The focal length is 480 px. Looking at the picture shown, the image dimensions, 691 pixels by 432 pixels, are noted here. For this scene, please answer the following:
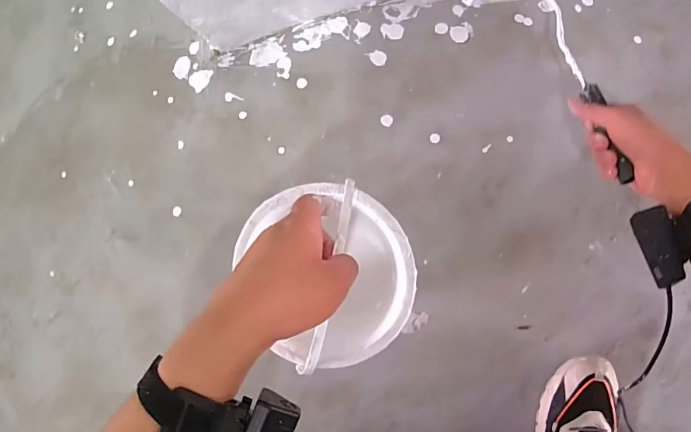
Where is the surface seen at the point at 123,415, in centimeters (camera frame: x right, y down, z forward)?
(-14.1, 11.7, 25.1)

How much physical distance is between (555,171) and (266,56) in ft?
1.312

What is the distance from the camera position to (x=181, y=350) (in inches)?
10.05

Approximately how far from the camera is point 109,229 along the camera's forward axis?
0.634 metres

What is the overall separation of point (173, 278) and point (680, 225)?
0.590 meters

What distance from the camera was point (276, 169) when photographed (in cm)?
59.8

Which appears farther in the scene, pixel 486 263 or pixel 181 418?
pixel 486 263

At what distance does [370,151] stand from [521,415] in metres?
0.394

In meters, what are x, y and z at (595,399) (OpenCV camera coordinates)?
(0.297, 0.223, 0.489)

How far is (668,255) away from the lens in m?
0.331

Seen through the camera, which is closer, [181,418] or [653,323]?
[181,418]

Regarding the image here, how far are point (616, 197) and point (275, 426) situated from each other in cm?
49.7

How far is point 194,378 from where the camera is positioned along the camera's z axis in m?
0.248

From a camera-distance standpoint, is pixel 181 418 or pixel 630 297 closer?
pixel 181 418

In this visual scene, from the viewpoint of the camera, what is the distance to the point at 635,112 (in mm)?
397

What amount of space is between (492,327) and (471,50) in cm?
35.4

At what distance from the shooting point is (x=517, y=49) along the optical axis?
1.836 feet

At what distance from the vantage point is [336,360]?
457mm

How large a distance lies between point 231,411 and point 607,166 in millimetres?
397

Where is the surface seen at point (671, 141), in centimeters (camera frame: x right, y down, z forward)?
(30.0, -7.5, 36.6)

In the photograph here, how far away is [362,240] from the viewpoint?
0.551m
